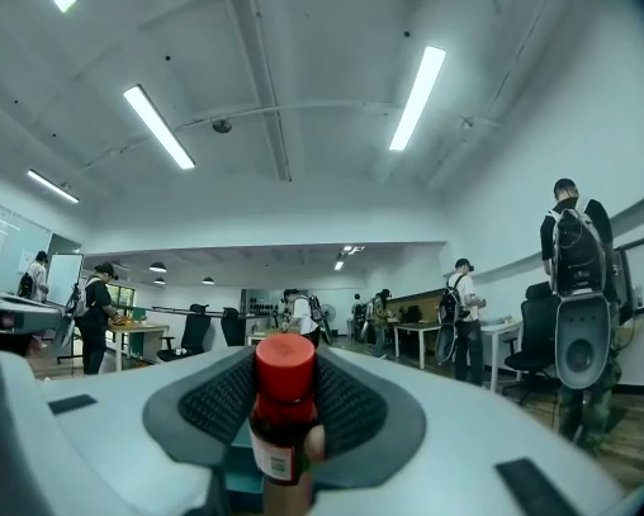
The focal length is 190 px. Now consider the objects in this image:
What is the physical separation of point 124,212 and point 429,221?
6.407m

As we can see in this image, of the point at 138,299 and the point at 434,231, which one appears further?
the point at 138,299

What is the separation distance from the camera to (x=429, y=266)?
396.7 centimetres

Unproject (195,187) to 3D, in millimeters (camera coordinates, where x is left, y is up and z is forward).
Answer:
(2469, 1437, 3166)

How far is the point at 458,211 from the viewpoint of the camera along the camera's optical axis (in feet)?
9.528

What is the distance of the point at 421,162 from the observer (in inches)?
114.92

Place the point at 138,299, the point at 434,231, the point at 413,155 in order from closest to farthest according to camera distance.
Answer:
the point at 413,155 < the point at 434,231 < the point at 138,299

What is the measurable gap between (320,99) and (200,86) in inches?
57.78

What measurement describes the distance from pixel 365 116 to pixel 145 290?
302.75 inches

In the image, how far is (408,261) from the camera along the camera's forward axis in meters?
4.837

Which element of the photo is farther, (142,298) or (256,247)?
(142,298)

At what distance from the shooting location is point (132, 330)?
1.633m

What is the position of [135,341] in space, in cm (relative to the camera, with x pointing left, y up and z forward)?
(320.2, -151.9, 224.6)

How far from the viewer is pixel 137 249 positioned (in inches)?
110.20

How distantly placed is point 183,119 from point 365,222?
3.189m

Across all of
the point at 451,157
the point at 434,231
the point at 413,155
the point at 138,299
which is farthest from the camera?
the point at 138,299

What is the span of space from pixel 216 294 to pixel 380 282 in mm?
4863

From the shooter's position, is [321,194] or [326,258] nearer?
[321,194]

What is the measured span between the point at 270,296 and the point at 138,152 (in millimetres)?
4663

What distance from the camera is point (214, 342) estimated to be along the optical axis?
241.0 cm

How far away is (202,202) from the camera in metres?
3.097

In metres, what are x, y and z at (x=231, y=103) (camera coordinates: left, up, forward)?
(1.080, 1.990, 1.859)

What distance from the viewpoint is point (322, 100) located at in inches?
77.39
